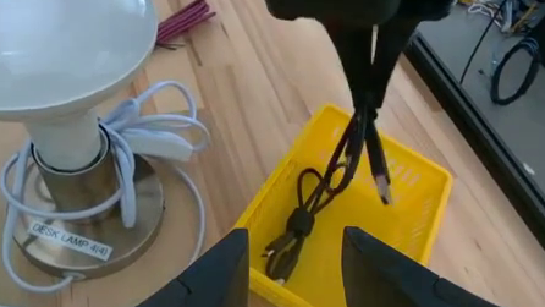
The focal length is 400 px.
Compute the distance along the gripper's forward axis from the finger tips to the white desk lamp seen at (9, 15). 4 cm
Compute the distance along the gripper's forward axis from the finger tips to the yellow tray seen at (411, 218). 18 cm
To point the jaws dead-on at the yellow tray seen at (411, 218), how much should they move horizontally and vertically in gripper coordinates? 11 cm to the right and 8 cm down
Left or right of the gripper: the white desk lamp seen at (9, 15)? Left
